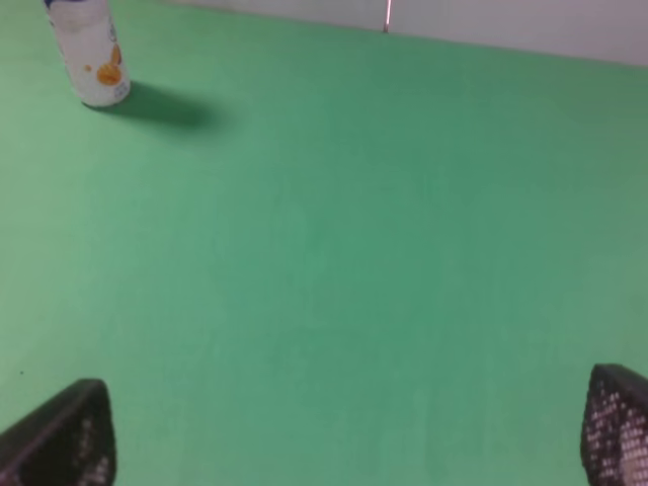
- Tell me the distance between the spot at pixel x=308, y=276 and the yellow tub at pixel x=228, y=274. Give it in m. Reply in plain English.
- This image doesn't seem to have a yellow tub in it.
- Where in the image do you see the bottle, and how far from the camera (in m)?
- x=89, y=51, 0.514 m
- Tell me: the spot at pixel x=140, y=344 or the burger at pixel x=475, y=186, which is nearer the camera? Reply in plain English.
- No burger in view, so I can't say.
